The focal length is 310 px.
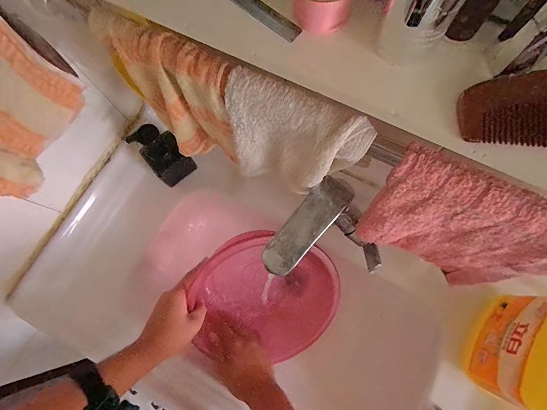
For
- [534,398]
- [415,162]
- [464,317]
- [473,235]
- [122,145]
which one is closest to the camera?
[415,162]

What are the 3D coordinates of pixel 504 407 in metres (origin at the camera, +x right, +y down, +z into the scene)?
(0.349, 0.305, 0.469)

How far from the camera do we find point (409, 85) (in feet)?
0.640

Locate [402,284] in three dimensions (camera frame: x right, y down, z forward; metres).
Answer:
(0.226, 0.138, 0.544)

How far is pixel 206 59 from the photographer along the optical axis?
27.9 centimetres

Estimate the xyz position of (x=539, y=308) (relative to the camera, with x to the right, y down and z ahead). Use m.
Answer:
(0.333, 0.130, 0.389)

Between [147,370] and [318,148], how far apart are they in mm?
365

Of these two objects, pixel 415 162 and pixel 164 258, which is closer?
pixel 415 162

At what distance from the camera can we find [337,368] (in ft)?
1.751

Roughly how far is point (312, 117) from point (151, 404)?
1.450 feet

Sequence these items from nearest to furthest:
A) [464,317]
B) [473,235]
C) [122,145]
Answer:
[473,235] → [464,317] → [122,145]

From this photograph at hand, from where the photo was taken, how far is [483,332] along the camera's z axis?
45.4 centimetres

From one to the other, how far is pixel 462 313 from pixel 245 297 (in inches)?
14.49

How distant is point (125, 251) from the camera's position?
1.859ft

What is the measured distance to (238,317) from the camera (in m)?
0.582

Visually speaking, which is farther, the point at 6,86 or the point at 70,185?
the point at 70,185

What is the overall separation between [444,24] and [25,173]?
1.312 feet

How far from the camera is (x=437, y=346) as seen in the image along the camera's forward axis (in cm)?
49.6

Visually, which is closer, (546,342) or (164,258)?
(546,342)

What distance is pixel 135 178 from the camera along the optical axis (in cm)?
57.2

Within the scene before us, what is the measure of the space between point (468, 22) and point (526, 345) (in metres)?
0.381

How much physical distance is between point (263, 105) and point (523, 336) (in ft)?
1.365

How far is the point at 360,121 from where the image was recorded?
0.258 metres
